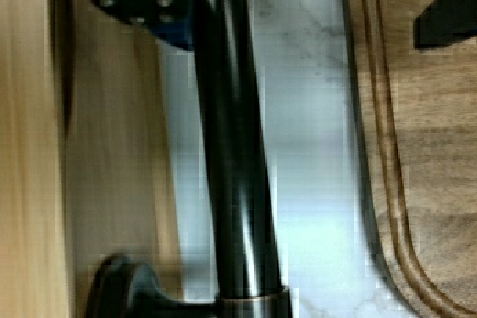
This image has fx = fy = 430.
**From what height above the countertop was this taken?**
22.9 centimeters.

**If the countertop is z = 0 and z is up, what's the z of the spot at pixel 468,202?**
2.0 centimeters.

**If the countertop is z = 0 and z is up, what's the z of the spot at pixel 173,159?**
0.0 centimeters.

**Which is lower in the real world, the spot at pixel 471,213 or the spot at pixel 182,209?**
The spot at pixel 182,209.

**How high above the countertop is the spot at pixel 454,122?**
2.0 centimeters.

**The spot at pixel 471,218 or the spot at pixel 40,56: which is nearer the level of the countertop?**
The spot at pixel 471,218.

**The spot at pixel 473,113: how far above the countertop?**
2.0 centimeters.

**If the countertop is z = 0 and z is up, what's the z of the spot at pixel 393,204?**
1.7 centimeters.

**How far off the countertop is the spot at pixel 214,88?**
8.9 centimeters.

